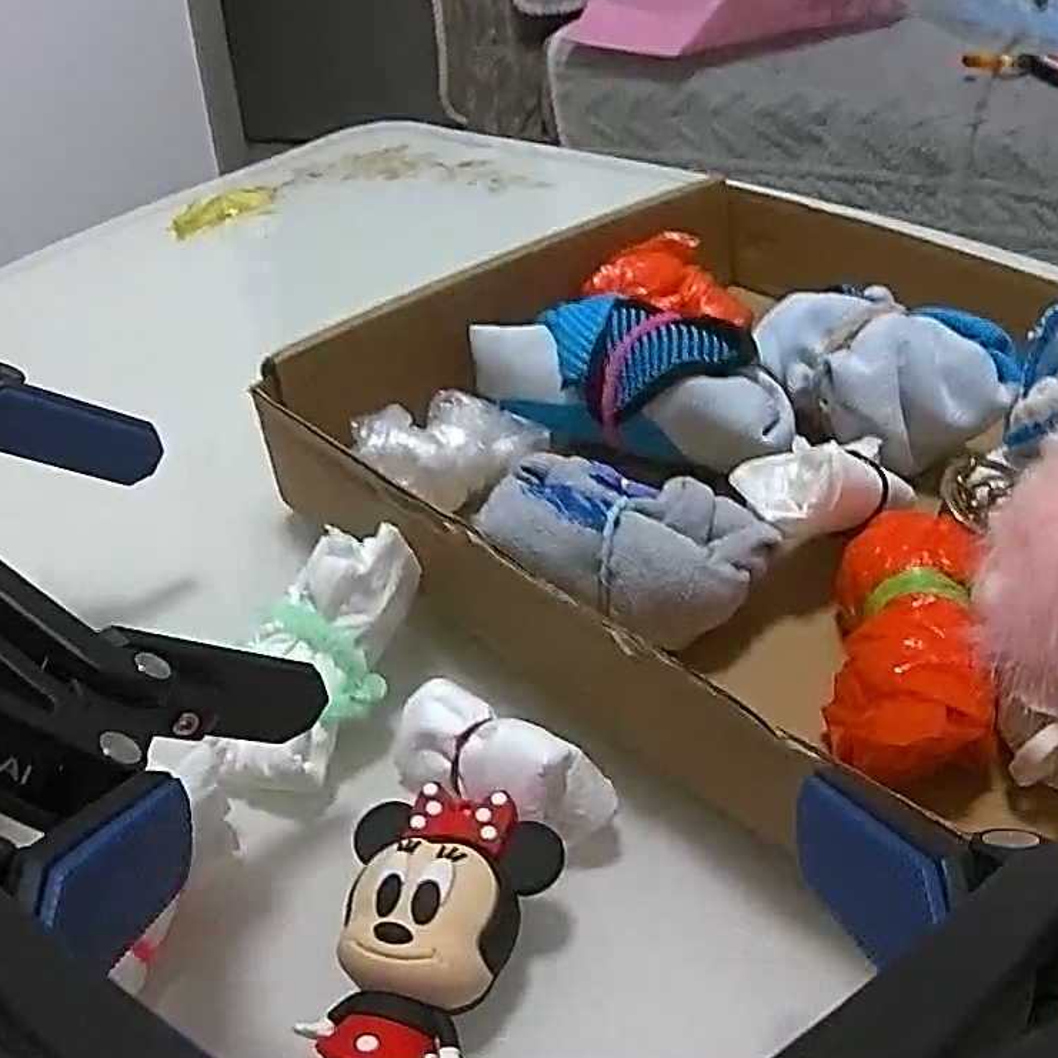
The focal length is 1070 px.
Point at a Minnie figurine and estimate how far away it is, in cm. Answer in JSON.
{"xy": [447, 875], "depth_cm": 18.3}
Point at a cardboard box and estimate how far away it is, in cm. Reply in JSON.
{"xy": [726, 714], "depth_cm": 19.2}
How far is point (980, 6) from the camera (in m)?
1.158
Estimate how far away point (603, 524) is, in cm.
25.0
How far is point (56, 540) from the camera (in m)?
0.334
